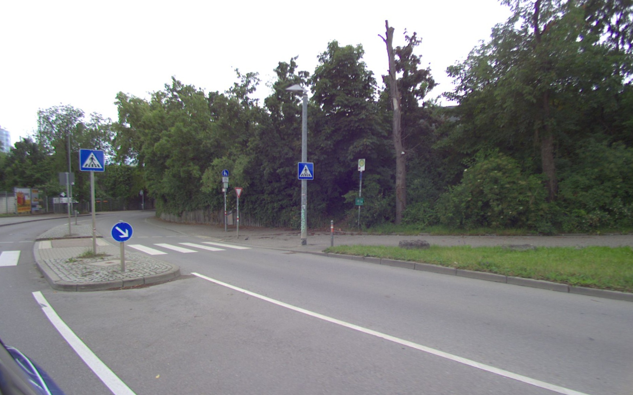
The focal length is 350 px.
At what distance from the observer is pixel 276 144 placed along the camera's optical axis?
1980cm

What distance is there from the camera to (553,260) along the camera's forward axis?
7.69 m

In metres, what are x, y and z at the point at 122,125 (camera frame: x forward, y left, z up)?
(37.97, 21.01, 7.56)

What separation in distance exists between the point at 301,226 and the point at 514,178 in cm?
1048

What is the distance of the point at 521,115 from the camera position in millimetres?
13412

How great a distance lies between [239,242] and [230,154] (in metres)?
9.16

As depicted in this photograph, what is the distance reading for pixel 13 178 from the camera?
5750cm

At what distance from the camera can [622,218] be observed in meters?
13.2

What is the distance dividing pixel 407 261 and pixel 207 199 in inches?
754

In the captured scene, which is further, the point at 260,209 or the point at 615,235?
the point at 260,209

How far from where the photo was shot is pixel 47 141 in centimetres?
4589

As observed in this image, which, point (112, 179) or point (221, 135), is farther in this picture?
point (112, 179)

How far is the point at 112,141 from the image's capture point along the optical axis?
41.6 metres

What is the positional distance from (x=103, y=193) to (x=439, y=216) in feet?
221

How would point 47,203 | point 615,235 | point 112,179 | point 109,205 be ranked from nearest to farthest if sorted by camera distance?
point 615,235, point 47,203, point 109,205, point 112,179

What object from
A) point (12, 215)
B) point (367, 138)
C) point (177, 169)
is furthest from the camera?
point (12, 215)

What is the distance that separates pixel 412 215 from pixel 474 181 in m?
2.99

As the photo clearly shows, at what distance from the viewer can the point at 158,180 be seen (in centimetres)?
3055

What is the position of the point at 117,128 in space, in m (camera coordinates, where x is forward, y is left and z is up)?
(38.38, 21.77, 7.29)

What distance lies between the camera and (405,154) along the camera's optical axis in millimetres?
16477

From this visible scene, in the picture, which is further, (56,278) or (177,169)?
(177,169)

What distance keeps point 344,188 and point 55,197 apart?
5608 cm

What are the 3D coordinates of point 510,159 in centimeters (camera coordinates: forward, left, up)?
(1445, -798, 151)
